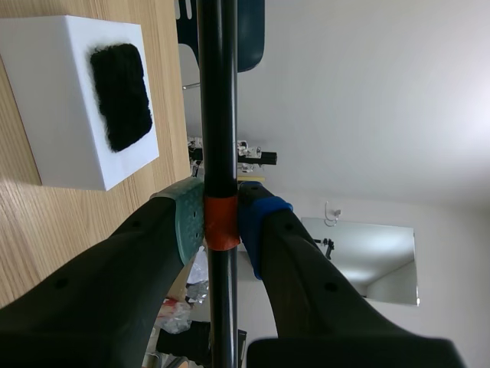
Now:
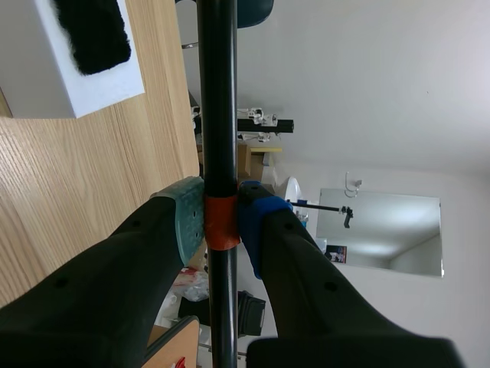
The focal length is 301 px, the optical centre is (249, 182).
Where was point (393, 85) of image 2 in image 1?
[369, 123]
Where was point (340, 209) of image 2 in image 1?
[322, 241]
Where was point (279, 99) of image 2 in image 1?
[263, 132]
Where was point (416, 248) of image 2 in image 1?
[393, 275]
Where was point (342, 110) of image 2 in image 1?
[322, 144]
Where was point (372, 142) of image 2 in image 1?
[350, 174]
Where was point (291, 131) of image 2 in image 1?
[274, 163]
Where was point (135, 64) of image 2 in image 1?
[153, 133]
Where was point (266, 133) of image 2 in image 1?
[250, 164]
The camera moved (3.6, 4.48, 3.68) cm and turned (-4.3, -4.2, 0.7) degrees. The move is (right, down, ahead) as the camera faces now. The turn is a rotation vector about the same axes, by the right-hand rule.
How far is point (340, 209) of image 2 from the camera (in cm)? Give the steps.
In image 1: (322, 241)
Lens distortion: small
Corrected for the turn = (322, 241) rotated by (4.3, 4.2, -0.7) degrees = (345, 218)
Shift in y = 218 - 209 = 9 px, too small to triangulate
Depth ≈ 150.6 cm
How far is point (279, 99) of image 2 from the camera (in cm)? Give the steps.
In image 1: (263, 132)
Lens distortion: small
Corrected for the turn = (263, 132) rotated by (4.3, 4.2, -0.7) degrees = (285, 108)
Shift in y = 108 - 99 = 9 px, too small to triangulate
Depth ≈ 182.3 cm
